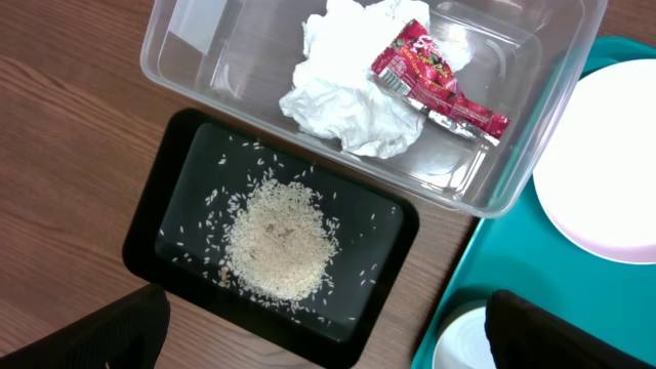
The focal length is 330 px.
Q1. Given 10 centimeters, is the red wrapper at (436, 82) nearer the camera than that?
A1. No.

Q2. Tell me how far into the scene point (351, 176) sits, measured from the camera. (Unit: centimeters)
A2. 35.5 centimeters.

Q3. How far is the crumpled napkin at (338, 91) away from point (43, 249)? (Unit: centimeters)
A3. 41.1 centimeters.

Q4. Please report the distance between the lens and the crumpled napkin at (338, 91). (Unit: centimeters)
A4. 33.1 centimeters.

Q5. please estimate depth for point (311, 244)
(Unit: centimeters)
A5. 35.9 centimeters.

Q6. Determine the distance from point (351, 176) to the red wrapper at (436, 82). (Unit: centimeters)
A6. 12.5 centimeters.

